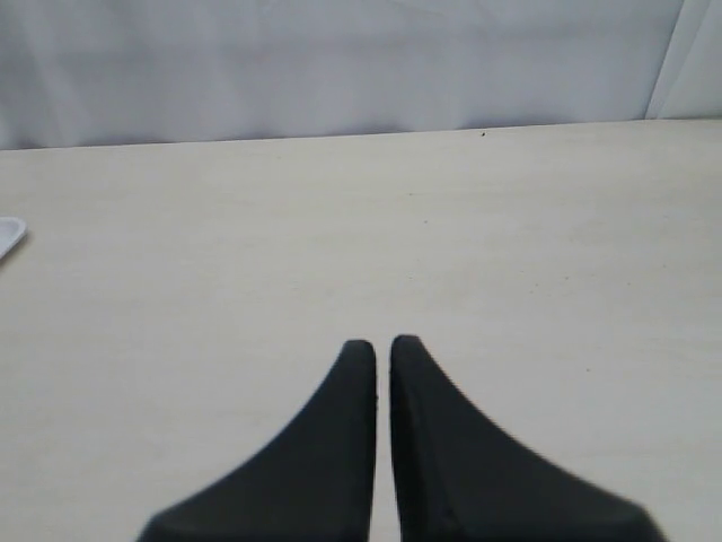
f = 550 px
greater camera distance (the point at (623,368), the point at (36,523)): the point at (623,368)
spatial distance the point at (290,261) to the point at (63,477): 231 millimeters
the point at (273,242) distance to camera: 512 millimeters
